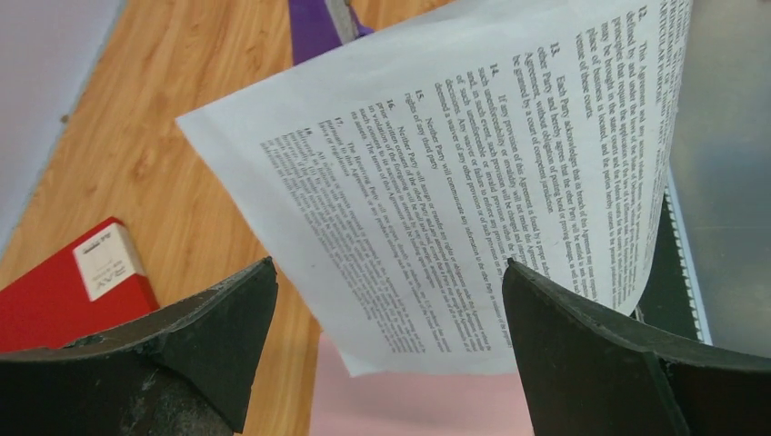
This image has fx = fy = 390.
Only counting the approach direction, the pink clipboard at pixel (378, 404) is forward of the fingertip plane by 2.5 cm.
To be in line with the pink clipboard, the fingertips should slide 1.3 cm left.
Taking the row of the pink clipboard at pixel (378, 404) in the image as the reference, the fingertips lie above it.
